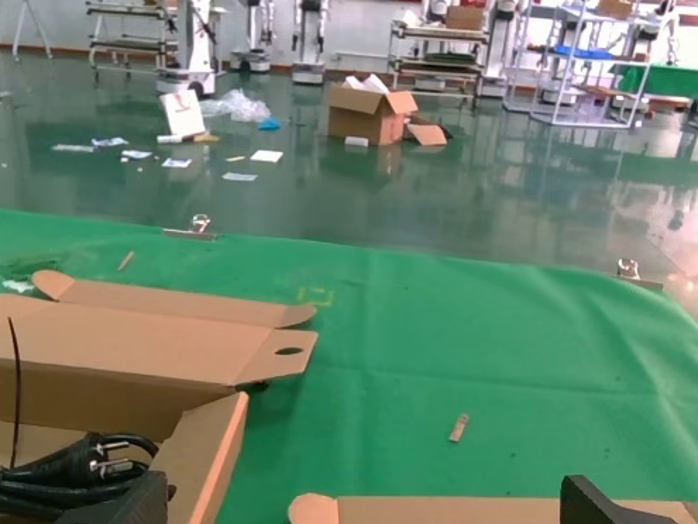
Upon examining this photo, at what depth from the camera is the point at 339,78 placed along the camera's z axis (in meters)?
5.669

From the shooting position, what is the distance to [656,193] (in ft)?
11.720

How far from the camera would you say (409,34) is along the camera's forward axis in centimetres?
511.1

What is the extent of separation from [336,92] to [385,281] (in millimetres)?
3654

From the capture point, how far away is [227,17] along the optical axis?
5.512m

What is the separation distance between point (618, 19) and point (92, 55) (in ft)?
15.995

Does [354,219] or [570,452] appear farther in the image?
[354,219]

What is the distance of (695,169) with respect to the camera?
412.7cm

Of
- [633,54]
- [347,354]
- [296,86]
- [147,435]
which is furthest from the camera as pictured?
[296,86]

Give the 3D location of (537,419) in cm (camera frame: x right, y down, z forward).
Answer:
(15.9, 13.3, 47.3)

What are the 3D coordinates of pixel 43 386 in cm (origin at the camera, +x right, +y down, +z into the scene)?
(-22.3, 9.1, 39.5)

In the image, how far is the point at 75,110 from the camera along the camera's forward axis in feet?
13.668

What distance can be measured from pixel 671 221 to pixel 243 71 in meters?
4.330

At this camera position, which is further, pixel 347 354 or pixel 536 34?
pixel 536 34

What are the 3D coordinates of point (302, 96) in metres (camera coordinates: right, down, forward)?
(-0.446, -1.579, 5.223)

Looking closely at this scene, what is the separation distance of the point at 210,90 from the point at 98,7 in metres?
1.545

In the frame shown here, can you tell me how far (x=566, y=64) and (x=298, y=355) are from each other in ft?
16.839

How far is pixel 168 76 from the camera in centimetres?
461.8

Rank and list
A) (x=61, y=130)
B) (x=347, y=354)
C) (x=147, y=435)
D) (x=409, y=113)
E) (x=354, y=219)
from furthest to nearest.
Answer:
1. (x=409, y=113)
2. (x=61, y=130)
3. (x=354, y=219)
4. (x=347, y=354)
5. (x=147, y=435)

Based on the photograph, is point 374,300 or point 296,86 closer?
point 374,300

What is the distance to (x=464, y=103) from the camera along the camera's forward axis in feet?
17.800

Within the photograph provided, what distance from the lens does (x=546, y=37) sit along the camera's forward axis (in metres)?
5.270

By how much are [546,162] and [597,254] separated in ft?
4.819
